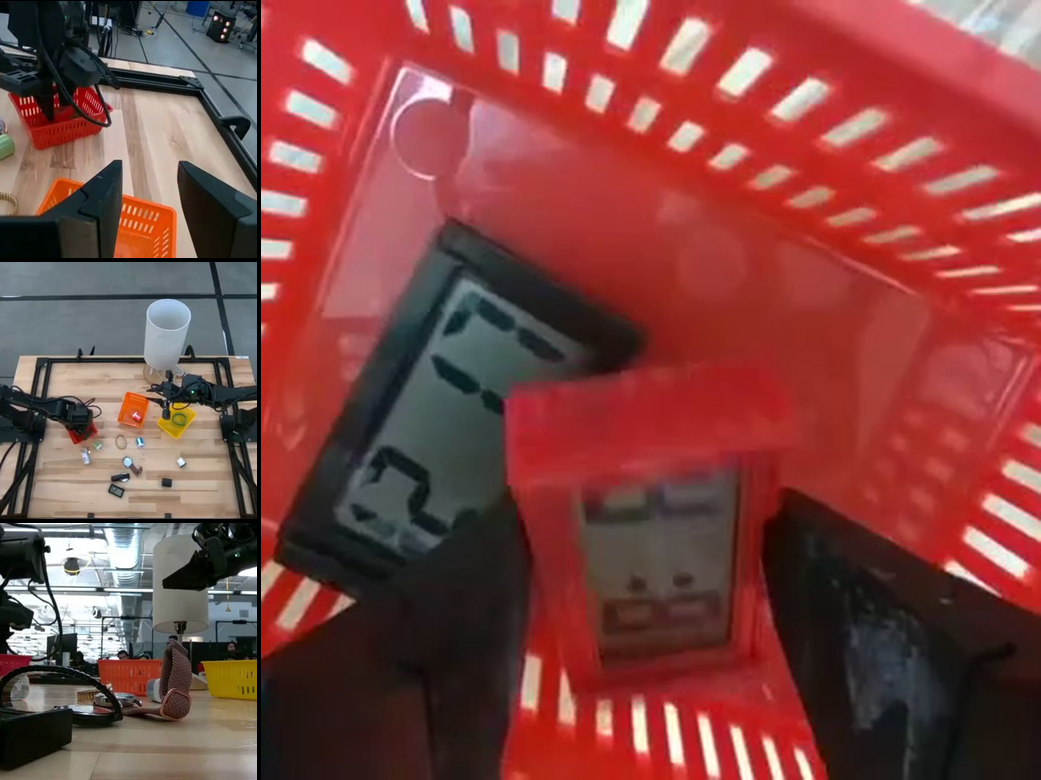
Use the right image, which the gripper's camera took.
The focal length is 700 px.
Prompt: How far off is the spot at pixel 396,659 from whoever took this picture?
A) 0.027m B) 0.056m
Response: B

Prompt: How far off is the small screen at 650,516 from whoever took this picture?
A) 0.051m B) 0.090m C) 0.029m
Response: B

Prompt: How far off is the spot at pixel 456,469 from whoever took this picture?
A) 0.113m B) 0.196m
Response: A

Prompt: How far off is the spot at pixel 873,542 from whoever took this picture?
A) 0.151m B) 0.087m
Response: B

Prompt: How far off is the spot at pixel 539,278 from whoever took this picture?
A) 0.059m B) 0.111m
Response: B

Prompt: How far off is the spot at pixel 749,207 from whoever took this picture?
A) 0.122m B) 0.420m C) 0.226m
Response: A

